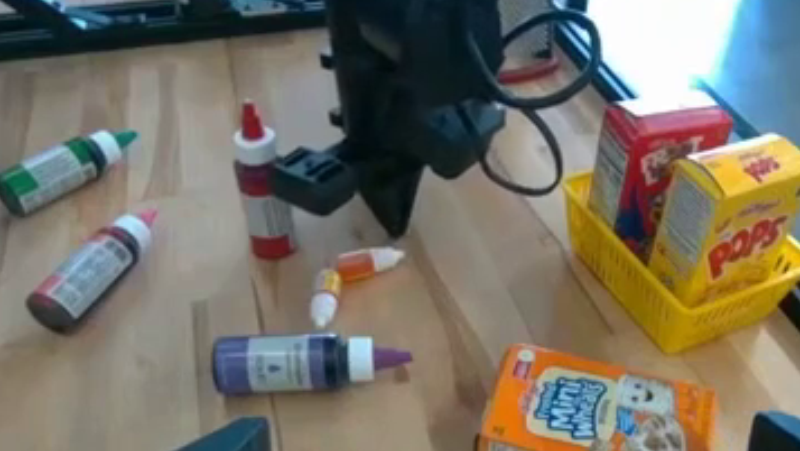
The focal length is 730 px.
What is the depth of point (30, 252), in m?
0.542
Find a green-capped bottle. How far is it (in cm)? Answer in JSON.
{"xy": [66, 167], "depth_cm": 57.6}
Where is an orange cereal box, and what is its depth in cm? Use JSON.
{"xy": [594, 440], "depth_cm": 38.8}
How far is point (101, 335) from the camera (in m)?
0.487
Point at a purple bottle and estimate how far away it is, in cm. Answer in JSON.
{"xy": [303, 362], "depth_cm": 43.7}
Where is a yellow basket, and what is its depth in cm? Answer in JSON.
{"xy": [671, 306], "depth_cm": 46.0}
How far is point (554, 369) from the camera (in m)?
0.423
